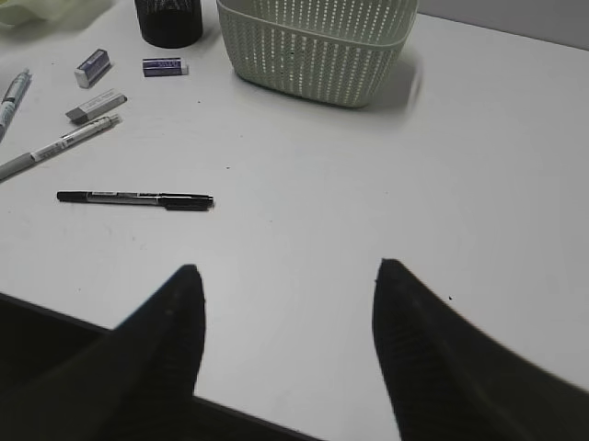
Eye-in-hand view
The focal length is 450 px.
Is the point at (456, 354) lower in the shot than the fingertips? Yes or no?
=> Yes.
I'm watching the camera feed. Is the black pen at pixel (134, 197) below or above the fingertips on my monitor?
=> The black pen at pixel (134, 197) appears above the fingertips in the photo.
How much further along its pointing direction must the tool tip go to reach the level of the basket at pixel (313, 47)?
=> About 37.5 centimeters.
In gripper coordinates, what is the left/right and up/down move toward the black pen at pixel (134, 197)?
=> It's 13.7 centimeters left and 9.0 centimeters down in the gripper's frame.
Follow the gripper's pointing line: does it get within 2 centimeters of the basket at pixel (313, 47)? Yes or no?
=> no
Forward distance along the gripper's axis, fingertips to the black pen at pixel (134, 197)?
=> Roughly 27.7 centimeters.
